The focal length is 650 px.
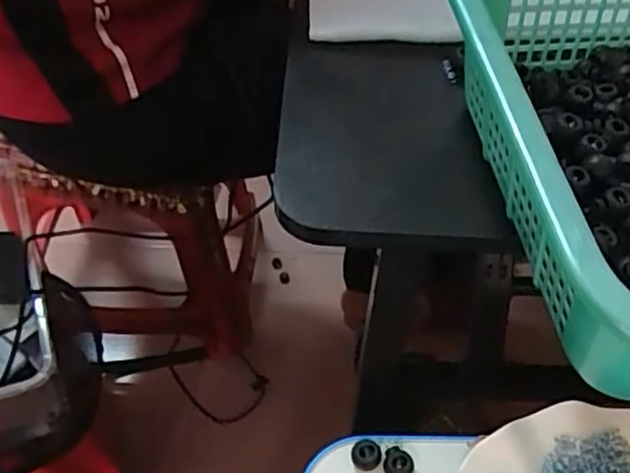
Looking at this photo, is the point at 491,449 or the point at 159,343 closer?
the point at 491,449

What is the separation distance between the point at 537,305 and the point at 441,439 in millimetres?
171

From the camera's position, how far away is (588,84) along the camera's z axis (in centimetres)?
40.2

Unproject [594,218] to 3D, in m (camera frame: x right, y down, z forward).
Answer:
(0.147, -0.010, 0.330)

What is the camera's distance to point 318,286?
1.262 meters

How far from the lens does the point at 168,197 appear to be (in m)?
0.835

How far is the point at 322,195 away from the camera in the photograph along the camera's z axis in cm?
37.9

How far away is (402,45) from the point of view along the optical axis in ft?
1.529

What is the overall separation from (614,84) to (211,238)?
61.4 centimetres

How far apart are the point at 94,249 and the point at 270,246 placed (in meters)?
0.339

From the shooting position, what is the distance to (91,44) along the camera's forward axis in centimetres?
65.4

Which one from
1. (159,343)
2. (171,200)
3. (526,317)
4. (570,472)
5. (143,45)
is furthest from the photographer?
(159,343)

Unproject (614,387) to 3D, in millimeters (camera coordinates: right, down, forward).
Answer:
(143, 72, 294)

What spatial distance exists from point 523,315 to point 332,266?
30.50 inches

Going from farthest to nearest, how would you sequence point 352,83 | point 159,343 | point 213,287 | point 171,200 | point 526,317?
point 159,343 > point 213,287 > point 171,200 > point 526,317 > point 352,83

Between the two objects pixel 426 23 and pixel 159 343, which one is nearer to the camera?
pixel 426 23

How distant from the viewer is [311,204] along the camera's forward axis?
375mm

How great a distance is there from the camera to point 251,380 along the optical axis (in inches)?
42.32

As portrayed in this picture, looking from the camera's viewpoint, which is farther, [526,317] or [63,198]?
[63,198]

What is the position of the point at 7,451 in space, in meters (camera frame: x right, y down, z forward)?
(-0.322, 0.228, 0.703)

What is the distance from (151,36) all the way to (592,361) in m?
0.544

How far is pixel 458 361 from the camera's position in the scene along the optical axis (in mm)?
542

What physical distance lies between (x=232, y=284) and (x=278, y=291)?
0.870ft
